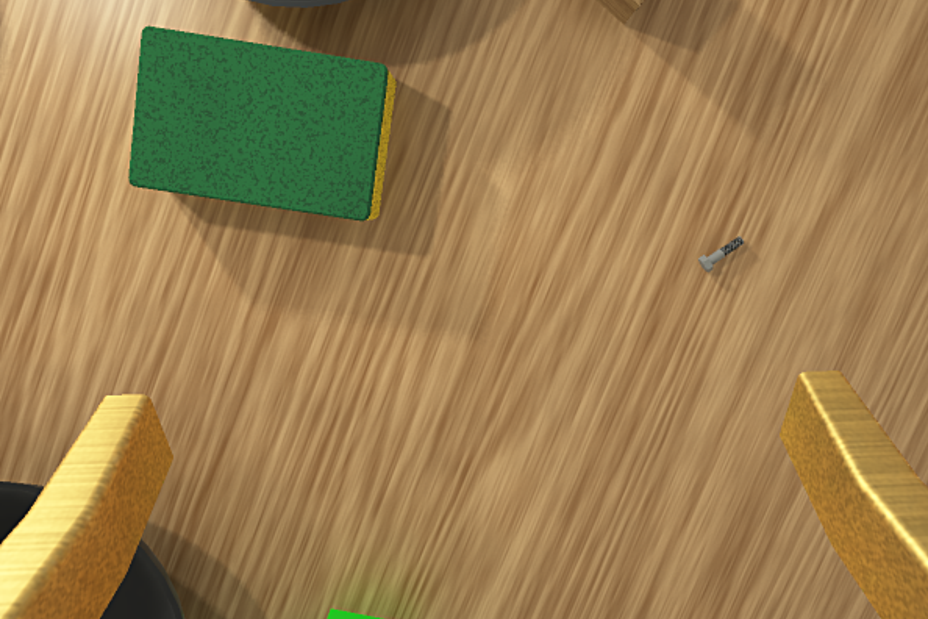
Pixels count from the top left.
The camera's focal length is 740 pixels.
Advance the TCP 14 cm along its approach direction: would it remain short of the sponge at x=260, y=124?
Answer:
Yes.
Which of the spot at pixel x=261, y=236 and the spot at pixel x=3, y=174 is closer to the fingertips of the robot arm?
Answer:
The spot at pixel x=261, y=236.
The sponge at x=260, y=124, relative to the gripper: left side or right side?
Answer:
Left.
